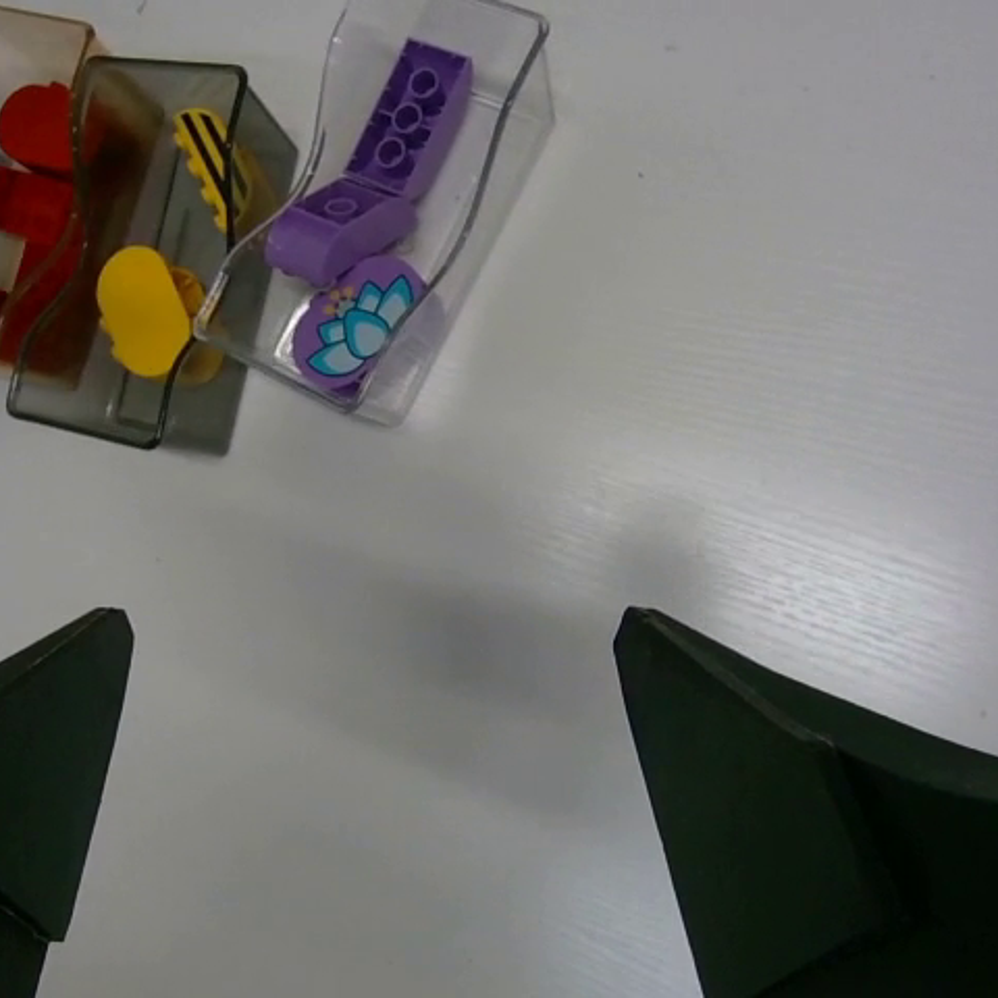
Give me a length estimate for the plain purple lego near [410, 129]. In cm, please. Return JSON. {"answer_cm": 6.3}
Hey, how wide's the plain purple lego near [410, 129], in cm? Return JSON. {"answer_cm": 3.7}
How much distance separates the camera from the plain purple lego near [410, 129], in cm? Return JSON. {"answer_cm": 34.4}
